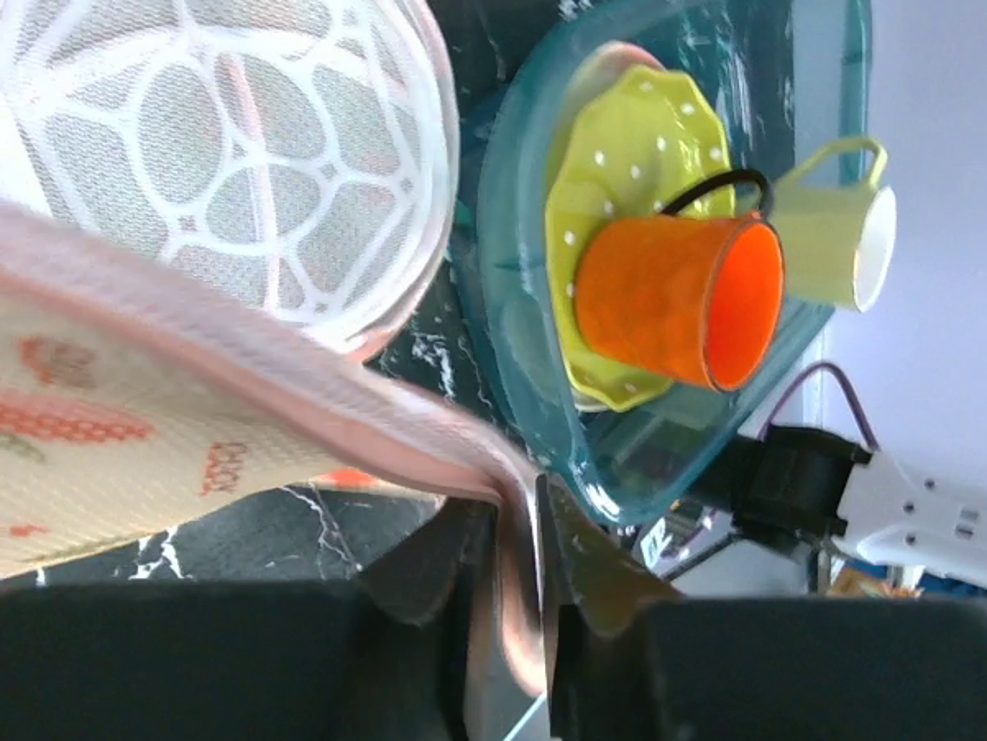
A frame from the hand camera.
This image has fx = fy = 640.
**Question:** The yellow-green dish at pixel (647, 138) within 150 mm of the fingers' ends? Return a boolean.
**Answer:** false

